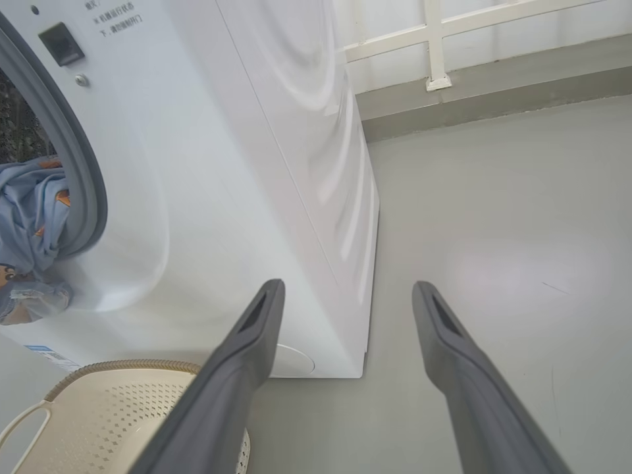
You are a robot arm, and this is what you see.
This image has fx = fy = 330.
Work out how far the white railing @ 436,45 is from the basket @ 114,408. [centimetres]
I'd say 107.9 cm.
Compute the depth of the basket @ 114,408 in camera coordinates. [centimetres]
Around 50.7 cm.
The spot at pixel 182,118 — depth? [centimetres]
Depth: 21.7 cm.
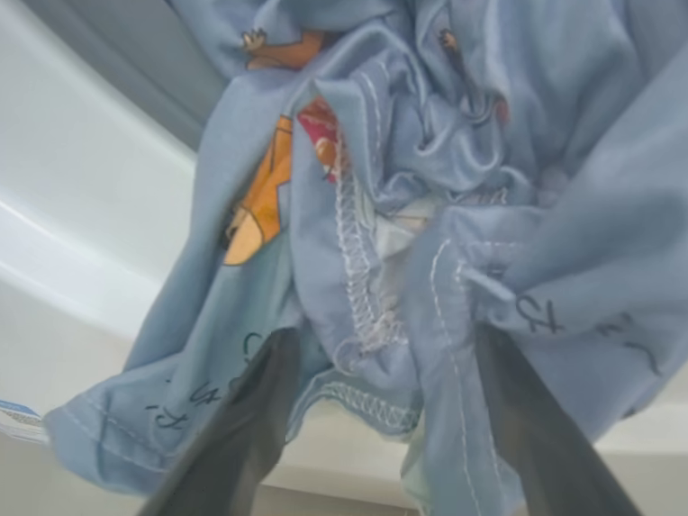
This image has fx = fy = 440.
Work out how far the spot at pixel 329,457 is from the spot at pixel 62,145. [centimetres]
I'd say 19.0 cm.
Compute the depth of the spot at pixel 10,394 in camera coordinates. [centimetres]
Around 23.5 cm.
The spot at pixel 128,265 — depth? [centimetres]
Depth: 15.2 cm.
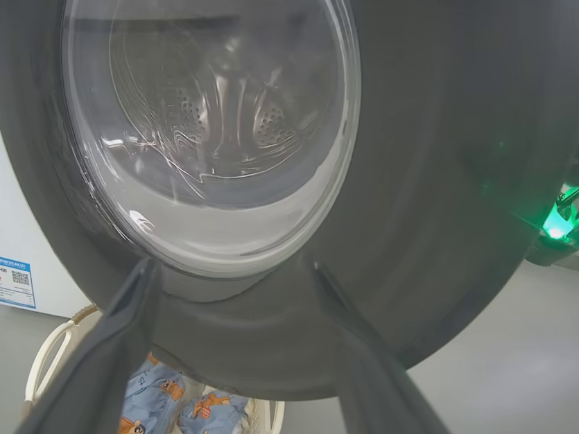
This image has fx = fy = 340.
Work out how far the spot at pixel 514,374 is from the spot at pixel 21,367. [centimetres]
I'd say 102.5 cm.
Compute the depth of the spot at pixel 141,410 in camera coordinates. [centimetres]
Around 42.2 cm.
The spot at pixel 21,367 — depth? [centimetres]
Depth: 46.7 cm.
